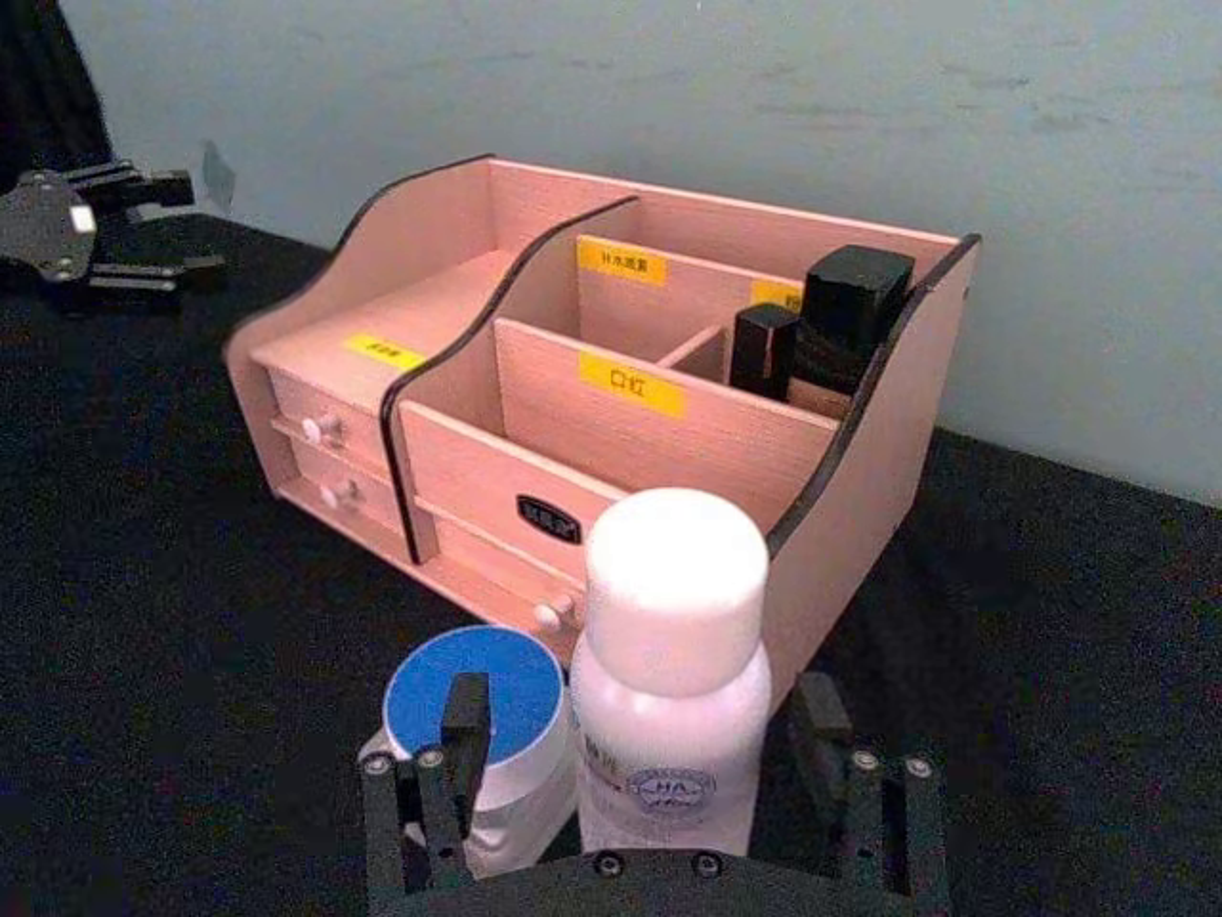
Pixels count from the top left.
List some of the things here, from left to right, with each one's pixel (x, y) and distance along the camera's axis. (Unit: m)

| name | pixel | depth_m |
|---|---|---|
| pink wooden desk organizer | [493, 354] | 0.333 |
| white jar with blue lid | [526, 797] | 0.214 |
| white plastic bottle | [671, 675] | 0.139 |
| black box | [762, 354] | 0.279 |
| black box | [854, 295] | 0.242 |

